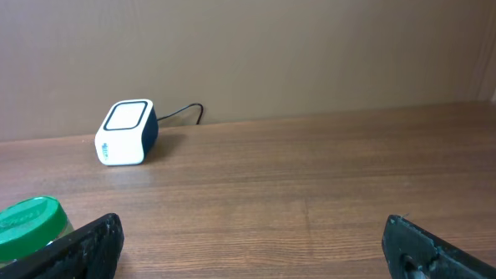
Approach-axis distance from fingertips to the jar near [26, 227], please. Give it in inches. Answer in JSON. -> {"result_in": 4.5}
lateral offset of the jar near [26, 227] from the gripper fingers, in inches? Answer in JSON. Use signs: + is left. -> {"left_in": 8.3}
